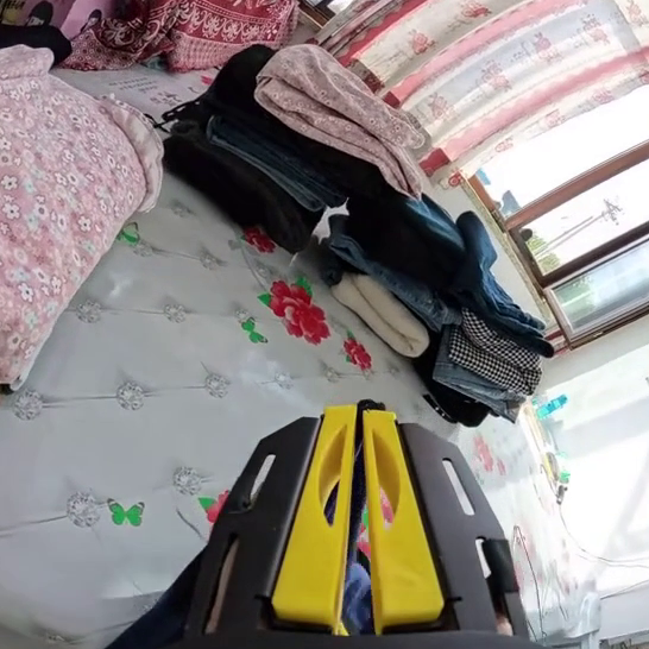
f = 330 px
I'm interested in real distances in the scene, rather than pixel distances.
d(the spot at [465, 193], the spot at [552, 453]) = 82.0 inches
depth of the spot at [247, 124] = 28.3 inches
the spot at [552, 604] depth estimate = 36.7 inches
straight-line distance the spot at [153, 336] to the spot at [298, 365] = 11.9 inches
measured depth of the spot at [298, 365] = 27.6 inches
depth of the spot at [552, 453] = 79.6 inches
the spot at [465, 193] range from camera = 91.2 inches
the spot at [481, 392]–the spot at [247, 124] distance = 38.9 inches
